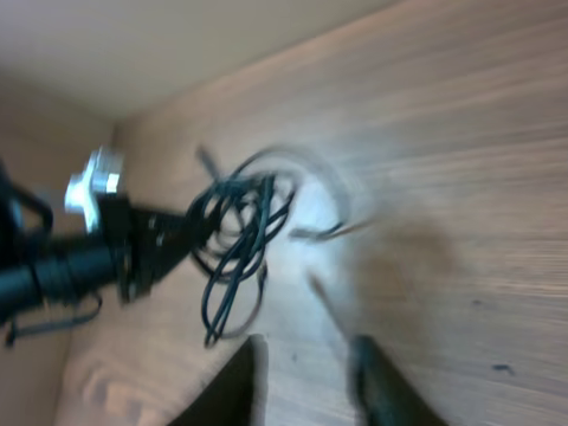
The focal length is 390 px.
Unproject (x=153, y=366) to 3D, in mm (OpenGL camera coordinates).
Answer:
(-228, -269, -689)

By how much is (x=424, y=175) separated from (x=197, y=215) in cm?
25.7

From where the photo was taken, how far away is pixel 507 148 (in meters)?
0.380

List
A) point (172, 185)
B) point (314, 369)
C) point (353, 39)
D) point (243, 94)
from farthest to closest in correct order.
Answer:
point (172, 185), point (243, 94), point (353, 39), point (314, 369)

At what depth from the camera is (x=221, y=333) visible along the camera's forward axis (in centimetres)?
58.9

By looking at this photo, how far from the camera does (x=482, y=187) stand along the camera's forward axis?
0.388 meters

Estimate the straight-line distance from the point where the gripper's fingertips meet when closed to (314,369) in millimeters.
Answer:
412

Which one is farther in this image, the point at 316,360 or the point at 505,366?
the point at 316,360

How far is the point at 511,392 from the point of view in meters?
0.331

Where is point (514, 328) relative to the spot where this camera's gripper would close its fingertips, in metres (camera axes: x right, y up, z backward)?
(0.208, -0.073, -0.246)

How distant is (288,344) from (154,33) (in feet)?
1.800

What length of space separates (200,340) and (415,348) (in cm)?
35.8

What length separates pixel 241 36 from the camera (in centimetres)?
63.7

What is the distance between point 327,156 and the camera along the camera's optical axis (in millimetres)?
536

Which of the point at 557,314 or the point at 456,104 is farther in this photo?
the point at 456,104

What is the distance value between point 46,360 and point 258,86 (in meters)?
0.753

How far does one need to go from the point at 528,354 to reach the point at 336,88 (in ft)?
1.345

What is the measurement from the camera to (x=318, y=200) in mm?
528

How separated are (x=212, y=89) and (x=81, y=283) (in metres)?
0.541

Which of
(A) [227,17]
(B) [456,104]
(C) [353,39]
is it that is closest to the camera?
(B) [456,104]

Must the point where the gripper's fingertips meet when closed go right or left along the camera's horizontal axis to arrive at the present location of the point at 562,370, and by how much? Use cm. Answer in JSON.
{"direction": "right", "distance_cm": 23.3}

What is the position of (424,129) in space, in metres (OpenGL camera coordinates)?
(0.169, 0.100, -0.448)

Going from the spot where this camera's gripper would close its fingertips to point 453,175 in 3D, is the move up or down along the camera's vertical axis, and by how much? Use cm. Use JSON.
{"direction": "up", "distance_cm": 7.6}

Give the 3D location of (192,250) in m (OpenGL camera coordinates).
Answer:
(-0.086, -0.035, -0.373)

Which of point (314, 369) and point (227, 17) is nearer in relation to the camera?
point (314, 369)

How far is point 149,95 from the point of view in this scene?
0.873m

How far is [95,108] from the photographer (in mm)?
965
